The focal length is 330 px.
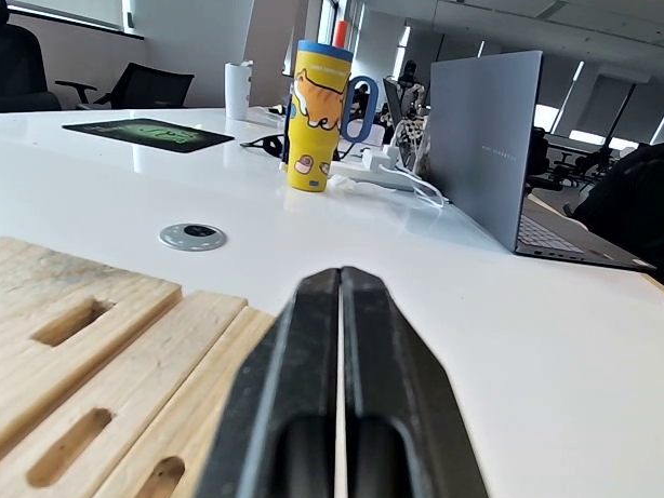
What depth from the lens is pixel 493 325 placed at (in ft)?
0.90

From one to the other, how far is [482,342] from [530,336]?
5.3 centimetres

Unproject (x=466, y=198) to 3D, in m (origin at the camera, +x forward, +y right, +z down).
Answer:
(0.560, 0.228, -0.085)

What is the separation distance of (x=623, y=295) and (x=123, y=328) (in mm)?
499

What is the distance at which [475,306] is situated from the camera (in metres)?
0.30

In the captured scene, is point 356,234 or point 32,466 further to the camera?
point 356,234

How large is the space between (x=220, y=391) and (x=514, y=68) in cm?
44.0

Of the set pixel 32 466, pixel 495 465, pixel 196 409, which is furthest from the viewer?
pixel 495 465

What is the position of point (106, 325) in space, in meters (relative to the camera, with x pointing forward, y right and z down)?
(0.161, -0.111, 0.038)

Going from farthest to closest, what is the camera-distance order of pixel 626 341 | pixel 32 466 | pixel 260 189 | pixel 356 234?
pixel 260 189 → pixel 356 234 → pixel 626 341 → pixel 32 466

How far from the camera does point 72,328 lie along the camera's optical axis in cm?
16.2

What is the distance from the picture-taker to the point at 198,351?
0.512ft

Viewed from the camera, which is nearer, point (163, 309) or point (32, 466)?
point (32, 466)

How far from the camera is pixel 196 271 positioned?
0.863 ft

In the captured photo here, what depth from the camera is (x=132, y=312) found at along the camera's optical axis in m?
0.17

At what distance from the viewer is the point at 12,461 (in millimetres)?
100

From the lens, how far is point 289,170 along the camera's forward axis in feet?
1.81

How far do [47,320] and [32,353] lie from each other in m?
0.02

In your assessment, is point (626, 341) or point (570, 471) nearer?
point (570, 471)

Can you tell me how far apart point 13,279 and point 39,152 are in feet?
1.31

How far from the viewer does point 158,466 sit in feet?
0.36

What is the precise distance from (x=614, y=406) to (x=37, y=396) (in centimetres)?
31.5

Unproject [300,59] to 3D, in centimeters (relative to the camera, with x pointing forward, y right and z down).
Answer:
(48.3, -4.5, -26.8)
